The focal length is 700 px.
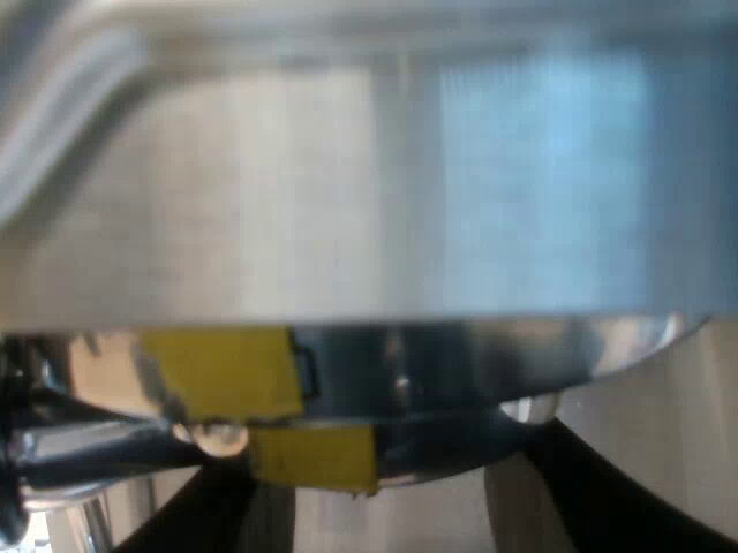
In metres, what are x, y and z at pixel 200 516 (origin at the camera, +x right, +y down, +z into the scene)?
(-0.019, 0.024, 0.075)

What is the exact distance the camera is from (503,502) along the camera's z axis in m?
0.105

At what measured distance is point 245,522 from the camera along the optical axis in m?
0.078

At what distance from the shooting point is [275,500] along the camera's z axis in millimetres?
94

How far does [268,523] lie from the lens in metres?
0.091

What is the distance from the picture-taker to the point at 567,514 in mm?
75

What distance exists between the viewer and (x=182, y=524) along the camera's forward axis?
0.074m

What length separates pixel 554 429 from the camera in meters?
0.091

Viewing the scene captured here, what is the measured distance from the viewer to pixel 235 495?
0.080 metres

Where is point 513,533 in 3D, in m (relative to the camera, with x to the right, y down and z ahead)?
(0.019, 0.035, 0.101)

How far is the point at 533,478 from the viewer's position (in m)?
0.085
